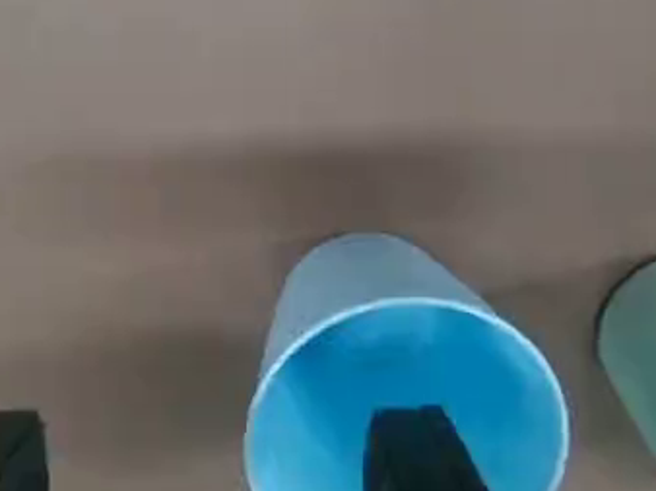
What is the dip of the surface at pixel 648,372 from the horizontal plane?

82°

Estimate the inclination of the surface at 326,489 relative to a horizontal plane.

87°

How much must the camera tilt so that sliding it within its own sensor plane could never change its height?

19°

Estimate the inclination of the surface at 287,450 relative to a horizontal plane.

82°

